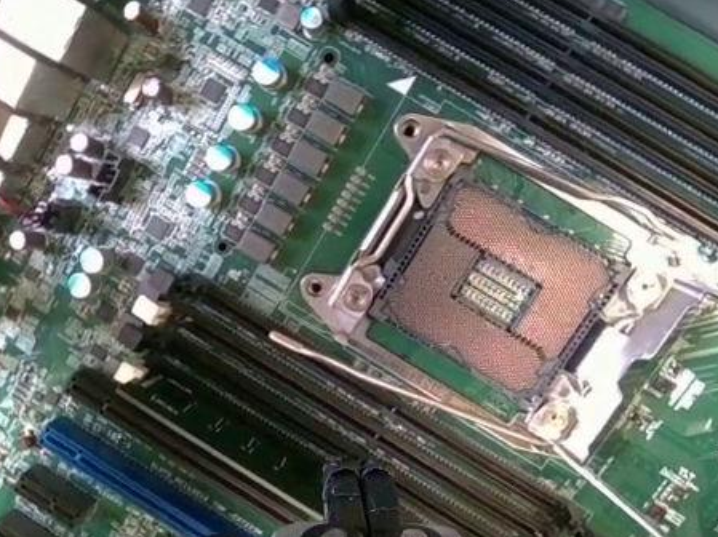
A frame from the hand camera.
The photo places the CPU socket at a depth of 190 millimeters.
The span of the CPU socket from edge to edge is 60 millimeters.
